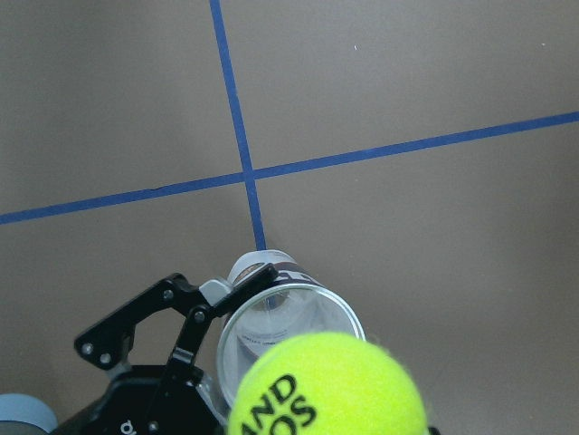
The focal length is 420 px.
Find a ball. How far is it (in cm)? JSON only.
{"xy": [320, 382], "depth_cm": 11.2}
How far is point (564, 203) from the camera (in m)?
0.430
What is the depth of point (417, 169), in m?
0.429
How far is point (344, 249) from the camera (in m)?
0.427
